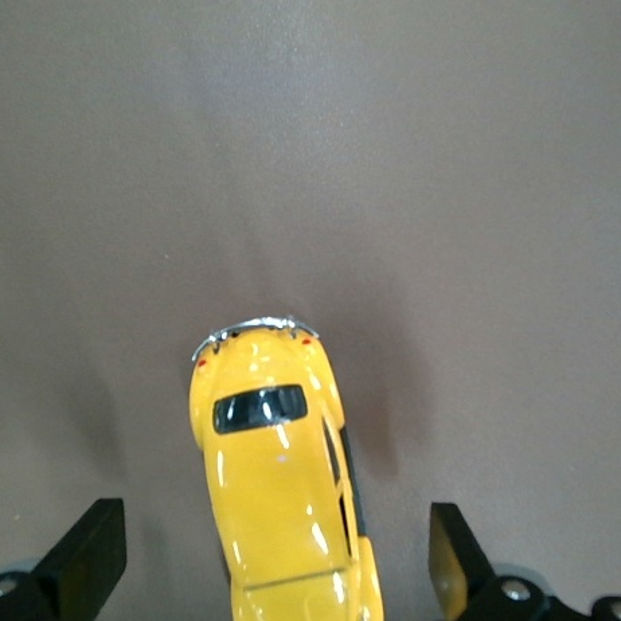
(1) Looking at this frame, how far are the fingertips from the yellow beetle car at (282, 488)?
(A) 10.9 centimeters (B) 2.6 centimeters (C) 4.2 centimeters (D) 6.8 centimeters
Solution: (B) 2.6 centimeters
